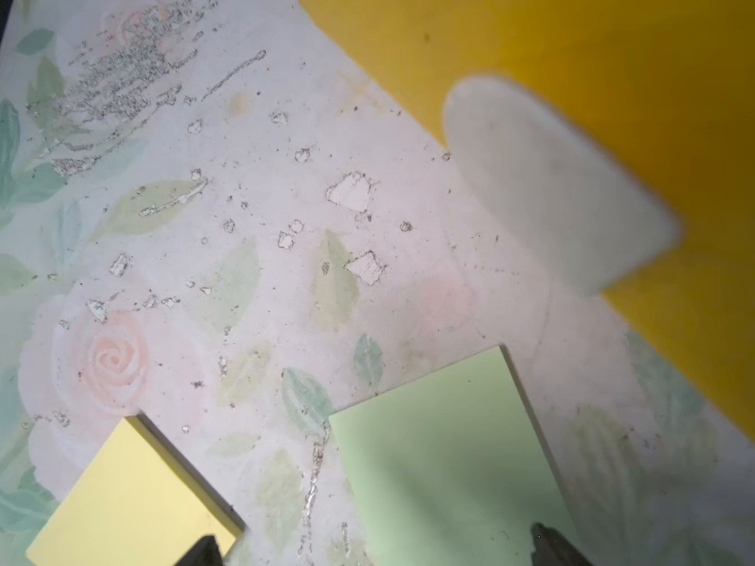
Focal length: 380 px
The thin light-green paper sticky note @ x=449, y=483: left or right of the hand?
right

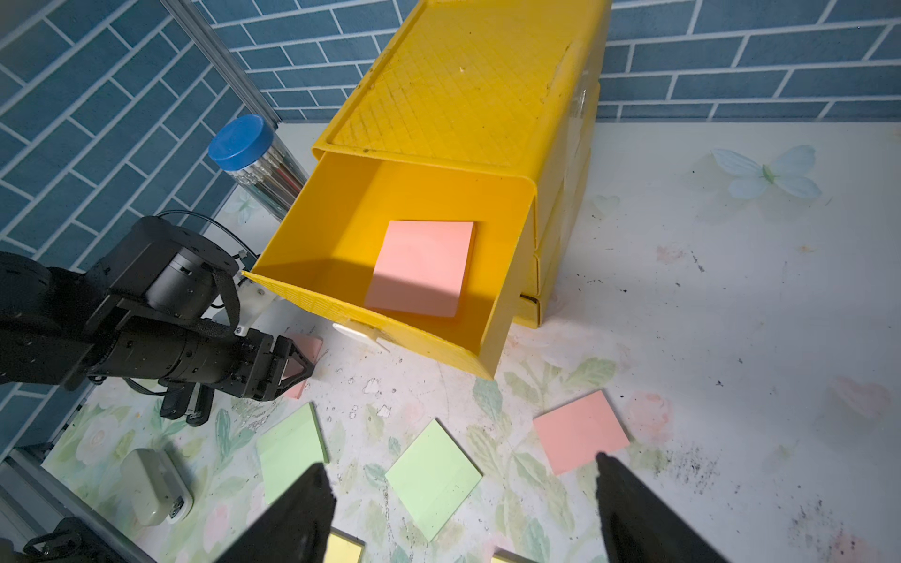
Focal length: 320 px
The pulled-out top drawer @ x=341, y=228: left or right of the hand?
left

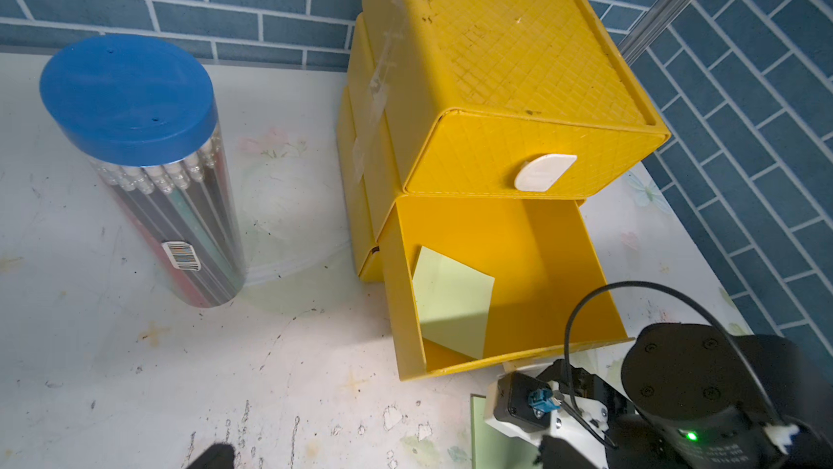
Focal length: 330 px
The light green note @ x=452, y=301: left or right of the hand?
right

